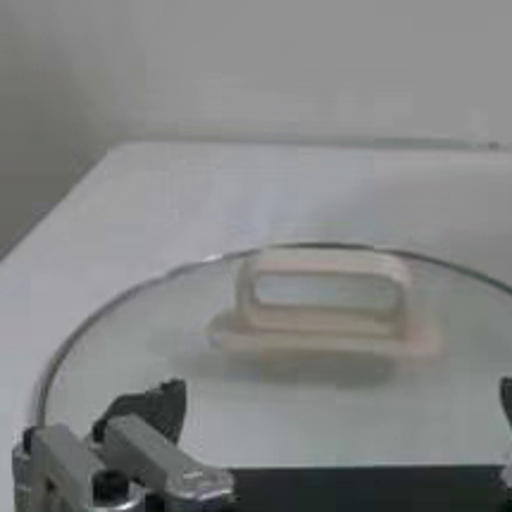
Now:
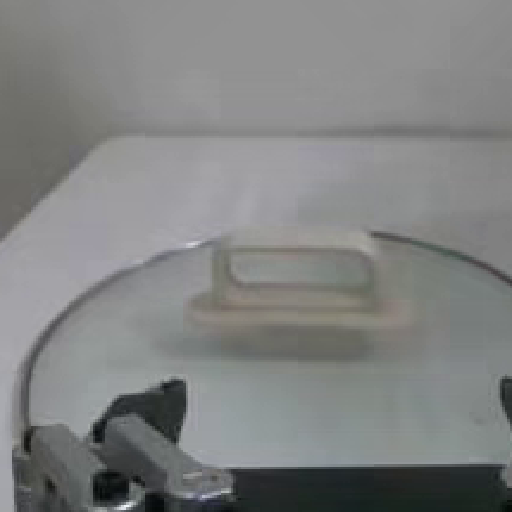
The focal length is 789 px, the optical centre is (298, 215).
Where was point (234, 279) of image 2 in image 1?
[259, 301]
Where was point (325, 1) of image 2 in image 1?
[344, 11]
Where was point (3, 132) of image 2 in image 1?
[14, 135]
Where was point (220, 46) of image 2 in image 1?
[236, 54]
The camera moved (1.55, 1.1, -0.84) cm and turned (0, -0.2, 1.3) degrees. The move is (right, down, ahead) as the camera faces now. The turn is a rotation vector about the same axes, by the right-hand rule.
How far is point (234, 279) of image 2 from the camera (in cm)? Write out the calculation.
Same point in image 1: (259, 301)
Lens distortion: small
Corrected for the turn = (259, 301) rotated by (0, 0.2, -1.3) degrees = (264, 302)
Parallax in x = 264 - 234 = 30 px
Pixels from centre = 264 - 298 = -34 px
Depth = (focal length * move right - pixels from centre * move ahead) / parallax = (789 * 1.55 - (-34) * (-0.84)) / 30 = (1222.95 - 28.56) / 30 = 1194.39 / 30 = 39.8 cm
